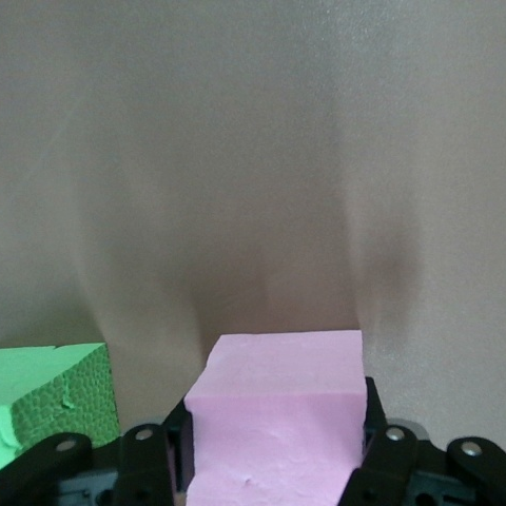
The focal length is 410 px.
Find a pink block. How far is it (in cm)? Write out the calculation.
Position in the image: (276, 417)
Endpoints: (193, 420), (364, 418)
Size in the image = √((364 − 193)² + (420 − 418)²) = 171 px
Actual size ≈ 5.4 cm
Depth = focal length × actual size / size in the image = 410 × 5.4 / 171 = 12.9 cm
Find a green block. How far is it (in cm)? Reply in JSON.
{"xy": [35, 401], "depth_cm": 14.0}
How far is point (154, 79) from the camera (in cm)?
16.8
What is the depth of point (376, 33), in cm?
16.1
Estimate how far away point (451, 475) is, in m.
0.104
